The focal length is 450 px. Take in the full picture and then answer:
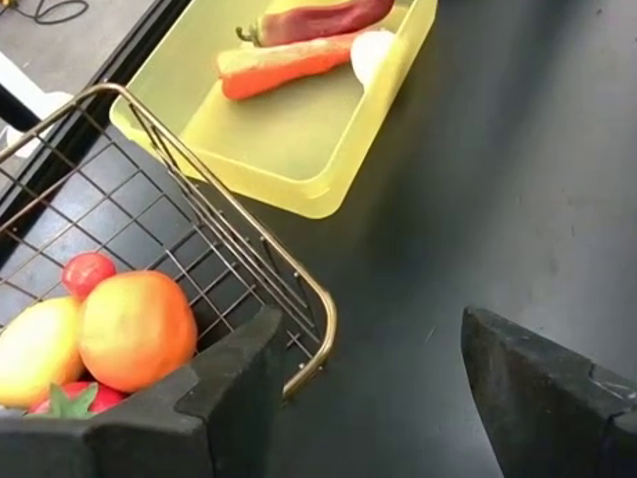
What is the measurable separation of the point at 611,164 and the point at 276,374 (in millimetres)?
323

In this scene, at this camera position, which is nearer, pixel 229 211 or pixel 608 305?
pixel 608 305

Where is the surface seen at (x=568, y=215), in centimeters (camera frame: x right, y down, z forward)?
(17.5, -1.6, 30.6)

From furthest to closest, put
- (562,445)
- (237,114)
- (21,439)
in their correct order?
1. (237,114)
2. (562,445)
3. (21,439)

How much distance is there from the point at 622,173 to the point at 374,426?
0.809 feet

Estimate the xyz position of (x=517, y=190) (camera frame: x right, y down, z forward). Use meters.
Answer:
(0.145, -0.035, 0.323)

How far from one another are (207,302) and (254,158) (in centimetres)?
12.8

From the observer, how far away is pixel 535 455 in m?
0.073

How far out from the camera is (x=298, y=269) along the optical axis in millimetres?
192

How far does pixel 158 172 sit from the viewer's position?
402 mm

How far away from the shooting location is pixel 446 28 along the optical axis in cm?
40.4

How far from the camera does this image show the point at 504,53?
0.377m

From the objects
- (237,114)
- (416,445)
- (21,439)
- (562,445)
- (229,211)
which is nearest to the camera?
(21,439)

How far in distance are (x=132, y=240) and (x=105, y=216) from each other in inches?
1.52

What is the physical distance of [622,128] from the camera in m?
0.325

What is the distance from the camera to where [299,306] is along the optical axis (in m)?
0.321

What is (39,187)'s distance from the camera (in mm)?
412

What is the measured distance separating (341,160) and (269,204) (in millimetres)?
83

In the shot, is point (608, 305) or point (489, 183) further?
point (489, 183)

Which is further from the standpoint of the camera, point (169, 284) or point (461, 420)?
point (169, 284)

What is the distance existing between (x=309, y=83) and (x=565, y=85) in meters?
0.214

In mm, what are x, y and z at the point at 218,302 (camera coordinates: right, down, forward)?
(-74, 47, 334)

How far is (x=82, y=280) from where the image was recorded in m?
0.304
